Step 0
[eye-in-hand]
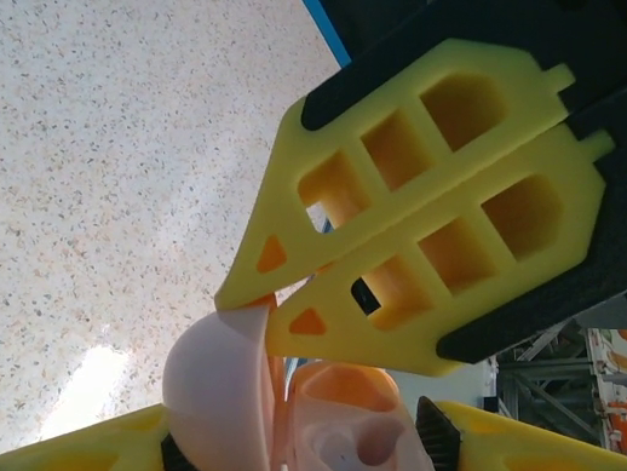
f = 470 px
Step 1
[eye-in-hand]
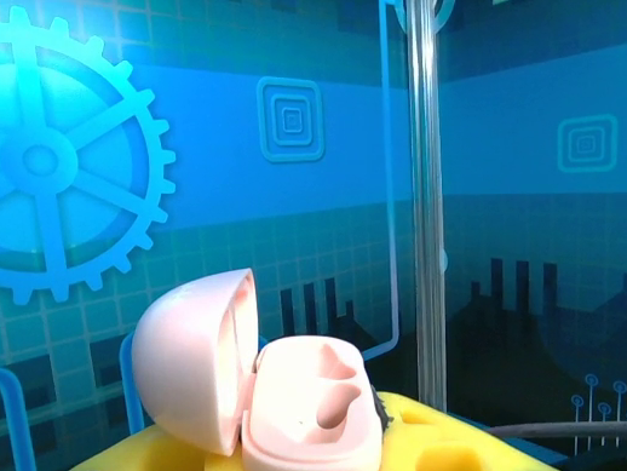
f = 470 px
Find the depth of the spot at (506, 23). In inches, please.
28.4
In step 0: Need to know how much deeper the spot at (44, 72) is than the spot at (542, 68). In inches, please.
8.0
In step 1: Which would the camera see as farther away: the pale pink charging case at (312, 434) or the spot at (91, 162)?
spot at (91, 162)
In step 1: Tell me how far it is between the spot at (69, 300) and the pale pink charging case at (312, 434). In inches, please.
19.5
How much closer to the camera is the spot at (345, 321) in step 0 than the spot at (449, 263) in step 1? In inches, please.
30.6
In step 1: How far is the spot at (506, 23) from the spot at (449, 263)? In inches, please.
15.6
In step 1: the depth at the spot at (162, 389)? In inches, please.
2.4
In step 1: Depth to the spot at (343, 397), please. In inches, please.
3.0
